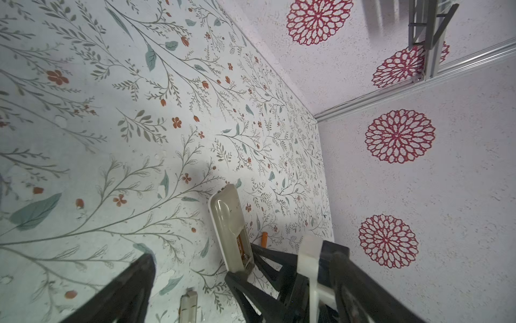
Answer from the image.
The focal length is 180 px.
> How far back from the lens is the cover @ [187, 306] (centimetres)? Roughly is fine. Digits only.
23
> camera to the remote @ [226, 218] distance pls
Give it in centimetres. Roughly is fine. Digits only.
22
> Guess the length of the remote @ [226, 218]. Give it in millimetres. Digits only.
109
